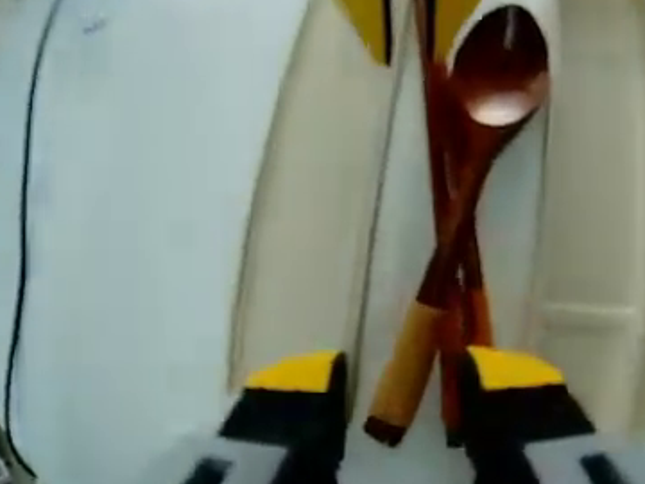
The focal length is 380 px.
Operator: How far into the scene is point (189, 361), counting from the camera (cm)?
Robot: 17.4
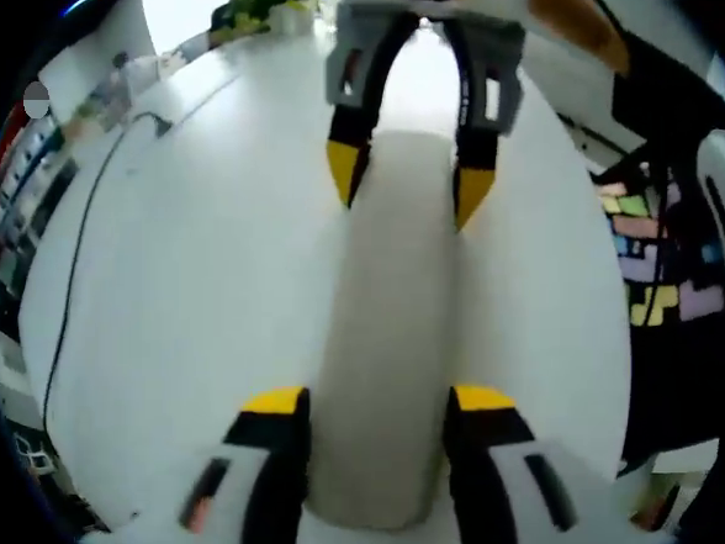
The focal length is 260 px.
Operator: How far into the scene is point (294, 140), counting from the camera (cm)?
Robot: 22.0
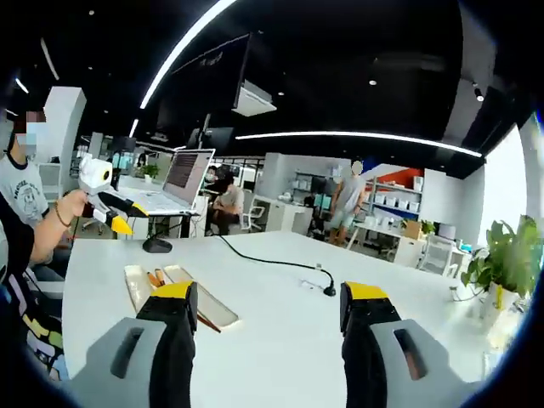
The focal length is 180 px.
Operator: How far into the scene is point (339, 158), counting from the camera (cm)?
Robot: 459.1
